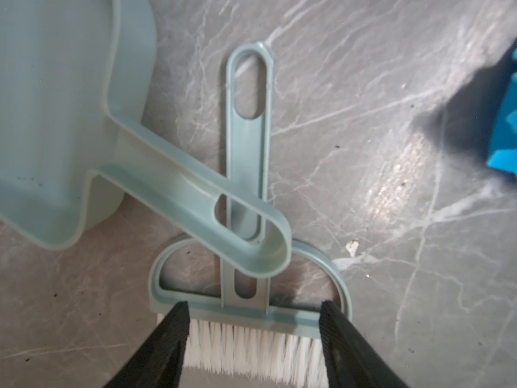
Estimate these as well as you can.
Sweeping a sheet leftward across the whole view, which ends up covered last: the dustpan near (37, 117) or the pale-teal hand brush near (247, 151)?
A) the dustpan B) the pale-teal hand brush
A)
Would 'it's to the right of the dustpan near (37, 117)' be a correct hint for locating the pale-teal hand brush near (247, 151) in this photo?
A) no B) yes
B)
